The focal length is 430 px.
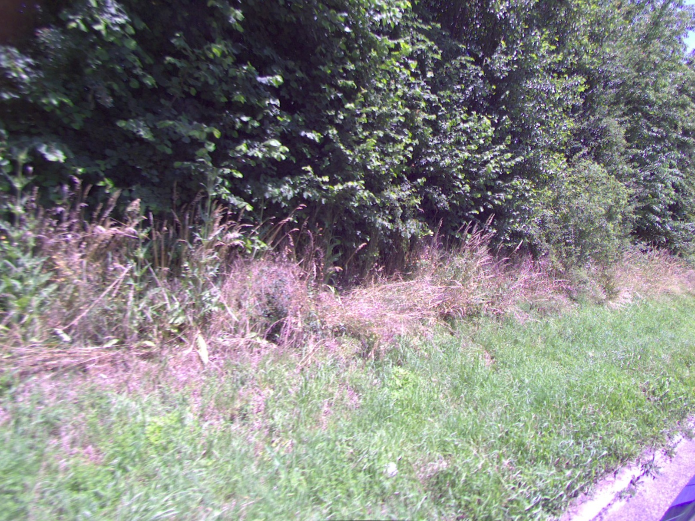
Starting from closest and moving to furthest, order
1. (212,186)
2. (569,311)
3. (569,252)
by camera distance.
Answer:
(212,186) → (569,311) → (569,252)

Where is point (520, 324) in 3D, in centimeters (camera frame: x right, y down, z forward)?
(290, 103, 709)

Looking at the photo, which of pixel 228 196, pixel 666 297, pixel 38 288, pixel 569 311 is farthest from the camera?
pixel 666 297

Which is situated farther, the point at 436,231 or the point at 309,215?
the point at 436,231

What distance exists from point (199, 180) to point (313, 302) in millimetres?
1987

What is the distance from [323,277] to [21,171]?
344cm

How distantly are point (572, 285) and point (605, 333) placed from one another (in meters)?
1.82

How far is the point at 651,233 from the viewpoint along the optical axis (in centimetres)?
1694

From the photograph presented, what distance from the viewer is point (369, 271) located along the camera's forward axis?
22.8 feet

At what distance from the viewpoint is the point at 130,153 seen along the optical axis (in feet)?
14.3

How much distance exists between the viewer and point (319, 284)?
6.01 metres

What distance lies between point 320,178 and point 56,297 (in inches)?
134

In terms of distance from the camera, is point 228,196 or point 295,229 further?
point 295,229

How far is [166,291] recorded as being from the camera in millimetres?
4467

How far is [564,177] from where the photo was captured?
9.76m

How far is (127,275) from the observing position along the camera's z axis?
4.00 metres

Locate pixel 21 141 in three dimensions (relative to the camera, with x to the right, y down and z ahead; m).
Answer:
(-2.74, -0.96, 3.76)

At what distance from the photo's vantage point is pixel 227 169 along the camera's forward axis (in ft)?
15.6

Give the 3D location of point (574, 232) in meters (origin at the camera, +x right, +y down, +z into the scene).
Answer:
(5.40, -0.65, 9.99)

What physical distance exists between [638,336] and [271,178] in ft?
22.1

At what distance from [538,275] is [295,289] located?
237 inches

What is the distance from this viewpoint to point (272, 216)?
589 cm
